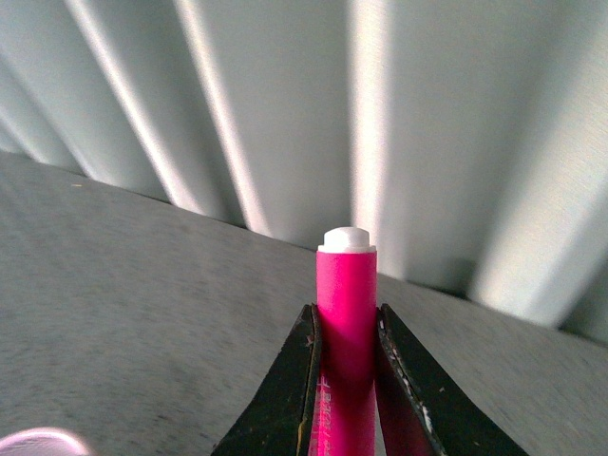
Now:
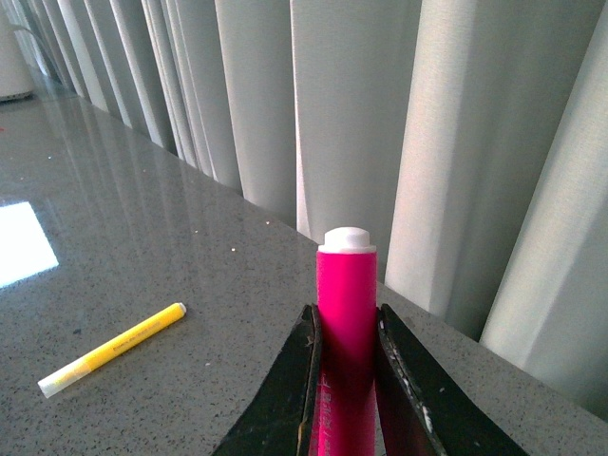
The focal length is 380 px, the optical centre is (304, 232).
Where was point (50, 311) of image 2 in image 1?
out of view
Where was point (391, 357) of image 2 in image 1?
on the gripper
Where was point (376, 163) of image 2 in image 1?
[208, 126]
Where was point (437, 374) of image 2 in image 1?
on the gripper
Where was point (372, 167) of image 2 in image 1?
[206, 130]
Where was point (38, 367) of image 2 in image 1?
out of view
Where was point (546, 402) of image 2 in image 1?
hidden
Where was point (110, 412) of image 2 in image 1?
out of view
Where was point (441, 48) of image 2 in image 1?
[204, 27]
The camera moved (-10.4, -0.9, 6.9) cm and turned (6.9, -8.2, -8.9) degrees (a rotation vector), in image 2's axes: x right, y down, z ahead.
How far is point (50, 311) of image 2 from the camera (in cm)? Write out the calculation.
In image 1: out of view, so can't triangulate
Depth ≈ 38.6 cm
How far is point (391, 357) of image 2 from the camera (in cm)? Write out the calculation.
In image 1: it moves with the camera, so can't triangulate
Depth ≈ 7.7 cm
